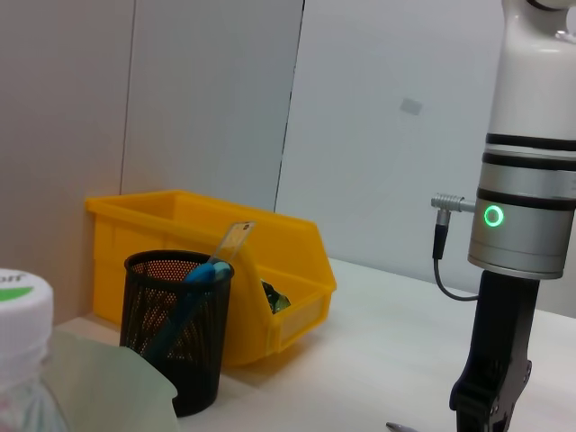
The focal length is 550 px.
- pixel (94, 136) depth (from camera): 52 centimeters
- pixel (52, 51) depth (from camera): 46 centimeters
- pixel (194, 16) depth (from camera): 63 centimeters
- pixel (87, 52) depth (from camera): 49 centimeters
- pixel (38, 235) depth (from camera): 48 centimeters
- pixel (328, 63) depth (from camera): 89 centimeters
